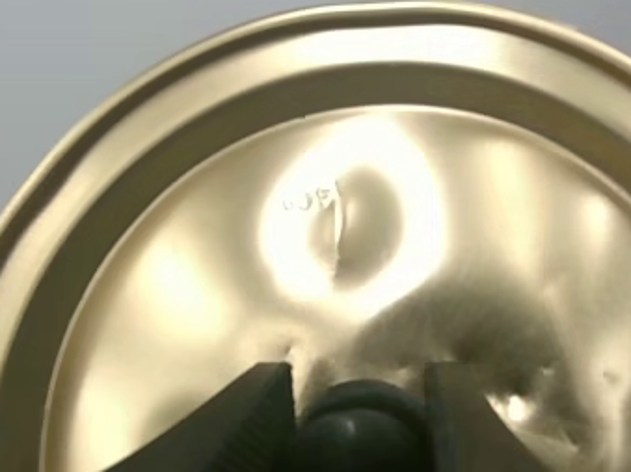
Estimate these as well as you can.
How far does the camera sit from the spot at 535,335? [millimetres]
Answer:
about 136 millimetres
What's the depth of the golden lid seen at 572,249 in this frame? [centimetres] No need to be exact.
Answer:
about 14 centimetres
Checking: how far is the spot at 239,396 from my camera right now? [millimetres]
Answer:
about 112 millimetres
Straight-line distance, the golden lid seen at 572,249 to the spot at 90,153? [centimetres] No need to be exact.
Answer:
about 10 centimetres
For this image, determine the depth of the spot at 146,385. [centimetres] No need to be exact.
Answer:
about 15 centimetres
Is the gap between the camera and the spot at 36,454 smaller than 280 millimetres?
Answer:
yep
